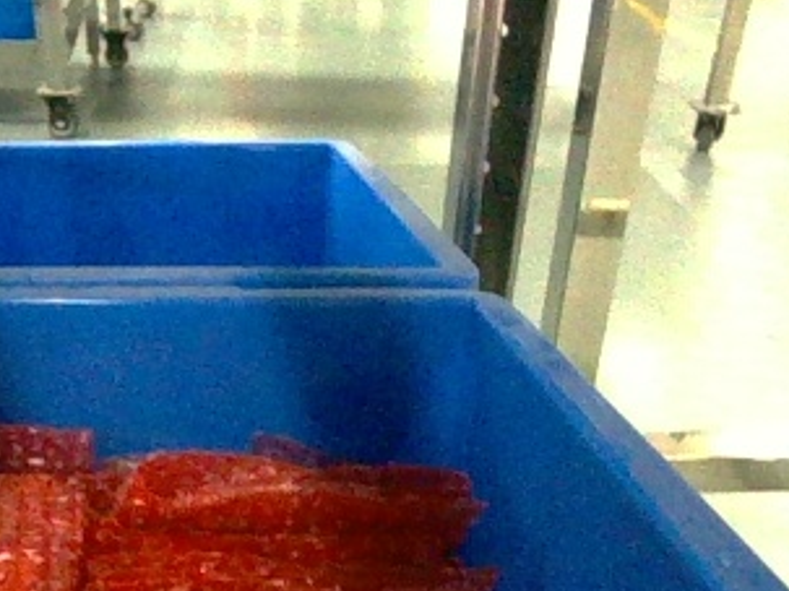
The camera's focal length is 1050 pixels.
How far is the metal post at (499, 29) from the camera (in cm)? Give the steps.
Actual size ≈ 5.5 cm
Endpoints: (468, 25), (550, 36)
Size in the image = sqrt((550 - 468)^2 + (36 - 25)^2) = 83 px
Distance from the camera = focal length * actual size / size in the image = 1050 * 5.5 / 83 = 69.6 cm
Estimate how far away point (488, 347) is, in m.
0.427
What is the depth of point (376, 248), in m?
0.692
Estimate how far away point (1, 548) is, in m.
0.366
